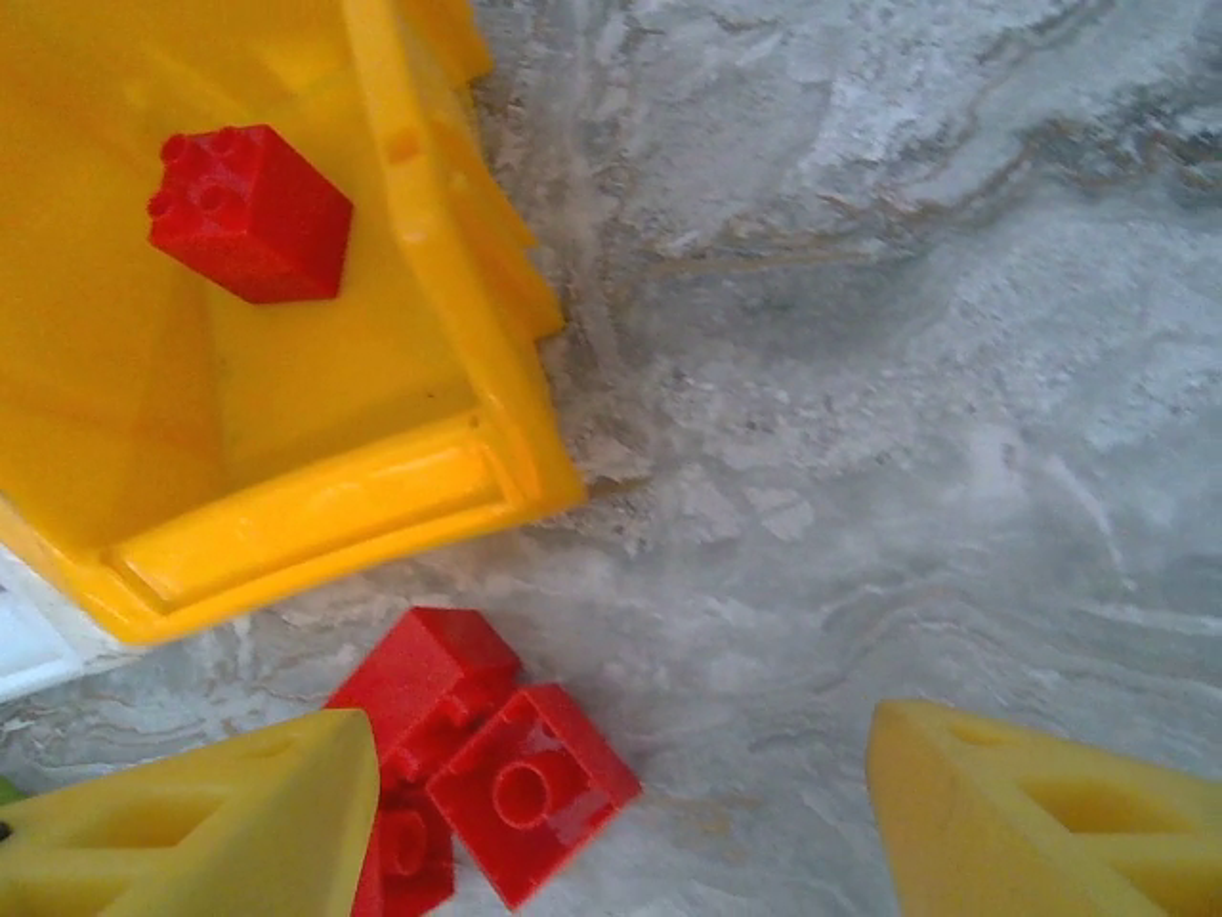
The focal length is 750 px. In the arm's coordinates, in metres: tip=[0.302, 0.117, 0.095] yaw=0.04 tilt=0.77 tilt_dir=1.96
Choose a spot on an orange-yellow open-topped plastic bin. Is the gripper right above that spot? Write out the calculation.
Orange-yellow open-topped plastic bin: pixel (449, 306)
Where the gripper would land: (732, 706)
Offset right in the image ≈ -0.034 m
Offset up in the image ≈ 0.070 m
Image right, in the arm's axes = (cos(yaw), sin(yaw)) = (cos(0.04), sin(0.04)) = (0.999, 0.040)
Image up, in the arm's axes = (-sin(yaw), cos(yaw)) = (-0.040, 0.999)
Move = offset right · image right + offset up · image up = -0.034 · (0.999, 0.040) + 0.070 · (-0.040, 0.999) = (-0.037, 0.069) m
Goal = tip + move = (0.302, 0.117) + (-0.037, 0.069) = (0.265, 0.186) m
Length of the move = √((-0.037)² + 0.069²) = 0.078 m
Lined up (within 0.02 m)? 0.078 ≥ 0.02, so no
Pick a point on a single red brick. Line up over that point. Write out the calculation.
Single red brick: pixel (249, 211)
Where the gripper would land: (732, 706)
Offset right in the image ≈ -0.108 m
Offset up in the image ≈ 0.121 m
Image right, in the arm's axes = (cos(yaw), sin(yaw)) = (cos(0.04), sin(0.04)) = (0.999, 0.040)
Image up, in the arm's axes = (-sin(yaw), cos(yaw)) = (-0.040, 0.999)
Move = offset right · image right + offset up · image up = -0.108 · (0.999, 0.040) + 0.121 · (-0.040, 0.999) = (-0.113, 0.117) m
Goal = tip + move = (0.302, 0.117) + (-0.113, 0.117) = (0.189, 0.234) m
Length of the move = √((-0.113)² + 0.117²) = 0.163 m
Lined up already (within 0.02 m)? 0.163 ≥ 0.02, so no
